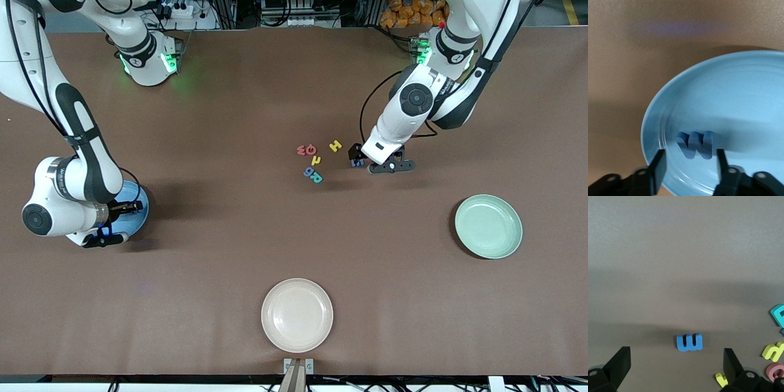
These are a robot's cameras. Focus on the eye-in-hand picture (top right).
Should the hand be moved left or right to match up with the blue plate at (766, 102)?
Right.

